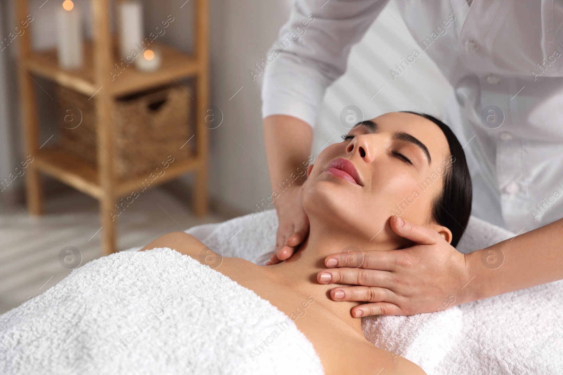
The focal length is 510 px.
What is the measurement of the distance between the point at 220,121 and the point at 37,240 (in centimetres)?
107

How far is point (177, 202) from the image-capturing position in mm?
2936

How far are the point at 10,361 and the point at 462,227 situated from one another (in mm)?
950

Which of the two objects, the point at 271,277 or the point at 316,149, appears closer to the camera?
the point at 271,277

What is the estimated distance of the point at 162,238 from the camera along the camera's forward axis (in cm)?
114

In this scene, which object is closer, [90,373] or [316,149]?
[90,373]

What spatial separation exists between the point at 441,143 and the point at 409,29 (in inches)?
15.2

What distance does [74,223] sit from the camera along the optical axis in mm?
2635

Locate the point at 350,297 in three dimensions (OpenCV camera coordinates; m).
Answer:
(0.14, 0.22, 1.01)

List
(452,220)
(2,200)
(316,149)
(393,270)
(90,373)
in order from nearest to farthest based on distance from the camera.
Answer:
(90,373)
(393,270)
(452,220)
(316,149)
(2,200)

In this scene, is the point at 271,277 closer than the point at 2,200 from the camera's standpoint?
Yes

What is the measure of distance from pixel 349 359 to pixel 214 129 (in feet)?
6.62

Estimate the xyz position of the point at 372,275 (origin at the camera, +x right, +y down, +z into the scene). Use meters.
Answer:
(0.18, 0.17, 0.99)

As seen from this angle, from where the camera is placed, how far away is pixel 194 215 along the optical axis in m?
2.83

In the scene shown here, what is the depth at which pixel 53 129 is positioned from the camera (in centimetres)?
276

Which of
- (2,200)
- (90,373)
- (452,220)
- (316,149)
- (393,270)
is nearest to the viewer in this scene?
(90,373)

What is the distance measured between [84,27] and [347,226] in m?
2.27

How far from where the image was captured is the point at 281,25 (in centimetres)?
221

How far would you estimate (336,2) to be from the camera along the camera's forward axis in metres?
1.30

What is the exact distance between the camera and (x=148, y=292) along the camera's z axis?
2.99 feet

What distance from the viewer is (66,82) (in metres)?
2.25

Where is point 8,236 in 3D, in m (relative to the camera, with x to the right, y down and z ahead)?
(-1.31, 0.23, 2.46)

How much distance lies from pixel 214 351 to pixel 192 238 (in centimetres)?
40
